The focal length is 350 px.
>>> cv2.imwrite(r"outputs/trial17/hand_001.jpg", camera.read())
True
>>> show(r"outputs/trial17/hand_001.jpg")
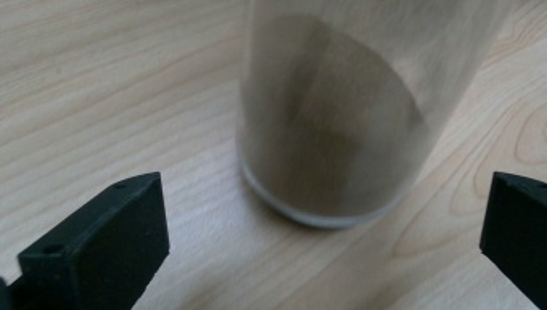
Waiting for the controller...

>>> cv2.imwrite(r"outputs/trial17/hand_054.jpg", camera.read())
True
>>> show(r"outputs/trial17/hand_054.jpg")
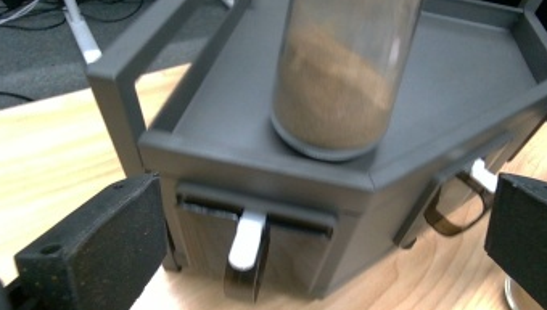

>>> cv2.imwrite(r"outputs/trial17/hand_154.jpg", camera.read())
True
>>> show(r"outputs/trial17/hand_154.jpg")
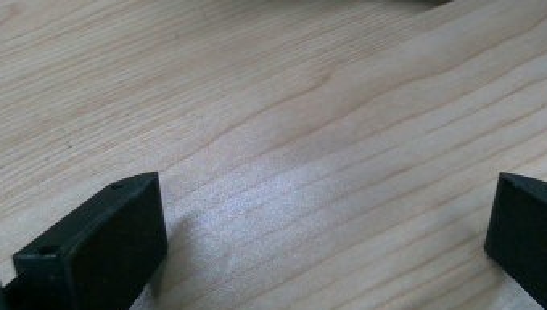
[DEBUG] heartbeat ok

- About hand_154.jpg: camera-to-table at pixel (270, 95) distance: 157mm
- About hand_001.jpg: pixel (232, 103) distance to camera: 183mm
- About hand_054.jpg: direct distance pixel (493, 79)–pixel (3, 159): 441mm
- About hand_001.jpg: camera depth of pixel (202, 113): 178mm
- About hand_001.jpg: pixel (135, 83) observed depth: 187mm
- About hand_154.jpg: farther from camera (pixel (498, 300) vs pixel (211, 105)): Pixel (211, 105)
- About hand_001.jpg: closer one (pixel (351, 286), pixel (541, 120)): Pixel (351, 286)
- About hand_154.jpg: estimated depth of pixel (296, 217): 129mm
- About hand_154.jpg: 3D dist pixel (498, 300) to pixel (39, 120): 194mm
